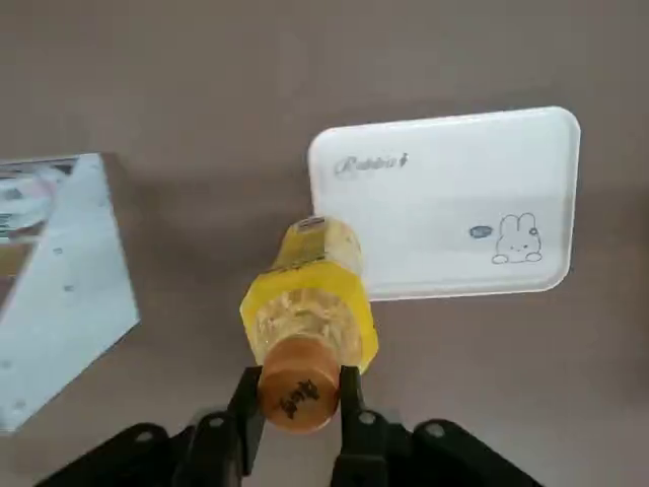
- Which horizontal direction does the white tray at (458, 203) take toward the orange cap at (298, 380) in this image, right or left?
- Left
- is the white tray at (458, 203) closer to the camera than the orange cap at (298, 380) or farther? one word please
- Farther
- Hey, quick question: would the orange cap at (298, 380) be too wide for the gripper if the fingers open to 10mm? (yes/no)
- Yes
- To put the white tray at (458, 203) at the orange cap at (298, 380), which way in the frame must it move? Answer with up or down.
- Down
